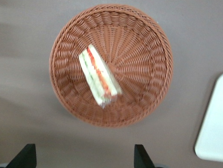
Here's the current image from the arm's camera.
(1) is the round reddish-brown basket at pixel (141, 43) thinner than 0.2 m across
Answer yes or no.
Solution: No.
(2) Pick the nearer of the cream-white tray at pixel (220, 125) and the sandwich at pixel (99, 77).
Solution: The sandwich.
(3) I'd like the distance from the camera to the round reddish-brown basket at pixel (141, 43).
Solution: 41.8 cm.
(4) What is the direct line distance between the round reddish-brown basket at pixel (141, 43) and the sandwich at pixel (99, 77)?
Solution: 15.1 cm.
